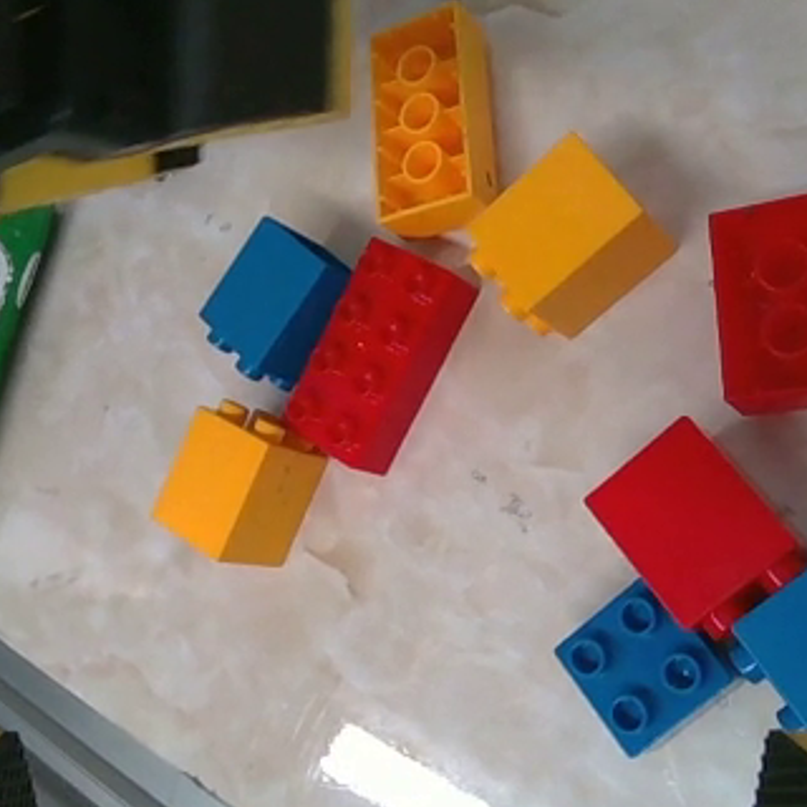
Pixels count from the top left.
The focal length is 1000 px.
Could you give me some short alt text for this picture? Colourful toy building blocks lie scattered on a pale, marbled surface.
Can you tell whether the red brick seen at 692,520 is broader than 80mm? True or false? false
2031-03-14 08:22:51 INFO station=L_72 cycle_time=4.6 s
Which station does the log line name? L_72
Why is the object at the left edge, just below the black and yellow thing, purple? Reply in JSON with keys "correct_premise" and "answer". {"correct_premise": false, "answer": "The object there is green with some white markings, not purple."}
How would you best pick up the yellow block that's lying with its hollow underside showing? Grip it by its outer side walls.
